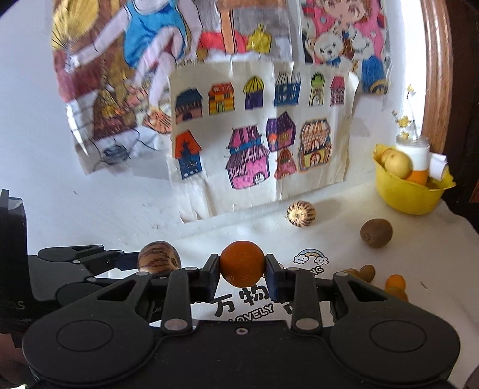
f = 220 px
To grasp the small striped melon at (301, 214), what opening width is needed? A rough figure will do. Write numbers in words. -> two inches
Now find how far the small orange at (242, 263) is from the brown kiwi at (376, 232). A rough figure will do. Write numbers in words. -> twelve inches
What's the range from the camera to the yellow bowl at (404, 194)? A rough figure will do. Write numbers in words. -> fourteen inches
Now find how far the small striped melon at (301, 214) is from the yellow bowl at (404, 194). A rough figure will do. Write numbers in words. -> nine inches
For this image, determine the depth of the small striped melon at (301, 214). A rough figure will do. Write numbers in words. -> sixteen inches
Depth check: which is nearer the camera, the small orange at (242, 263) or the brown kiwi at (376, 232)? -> the small orange
